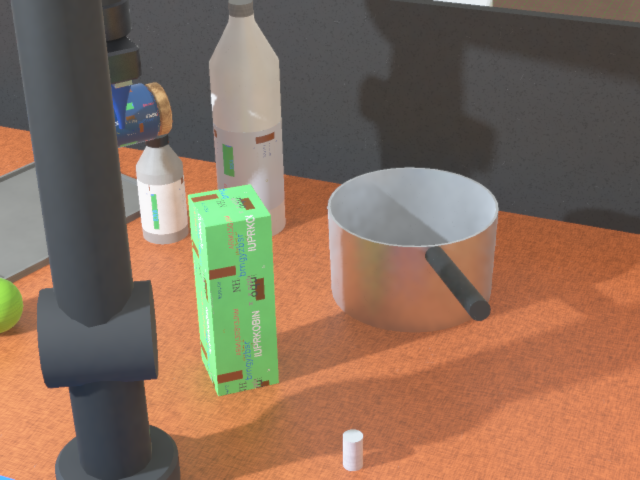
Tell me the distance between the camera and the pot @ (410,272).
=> ~1.30 m
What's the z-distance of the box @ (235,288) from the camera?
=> ~1.19 m
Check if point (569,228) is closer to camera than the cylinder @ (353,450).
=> no
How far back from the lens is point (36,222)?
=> ~1.59 m
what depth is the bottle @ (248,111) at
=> ~1.45 m
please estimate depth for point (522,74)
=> ~1.63 m
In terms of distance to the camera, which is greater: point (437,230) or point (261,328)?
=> point (437,230)
